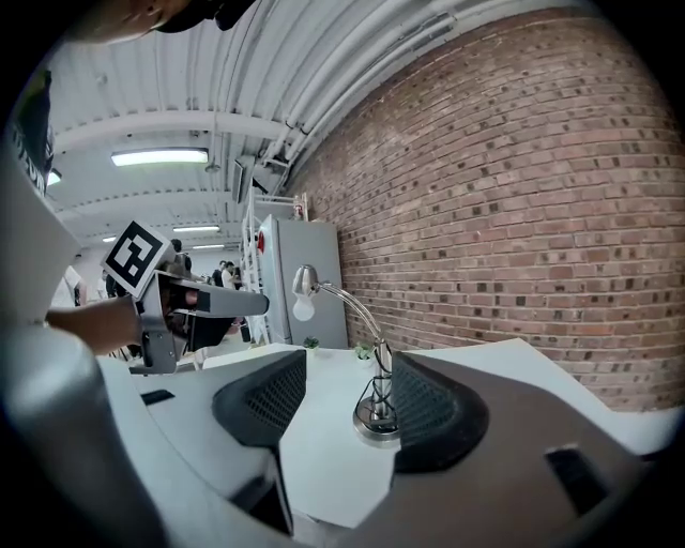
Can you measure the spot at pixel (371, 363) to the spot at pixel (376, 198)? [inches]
39.3 inches.
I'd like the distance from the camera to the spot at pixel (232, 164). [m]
2.002 meters.
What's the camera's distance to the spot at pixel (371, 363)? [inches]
21.4 inches.
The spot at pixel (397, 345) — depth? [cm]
103.0 centimeters.
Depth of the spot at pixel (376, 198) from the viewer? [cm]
105.5 centimeters.
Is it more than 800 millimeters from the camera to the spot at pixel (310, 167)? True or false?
True.
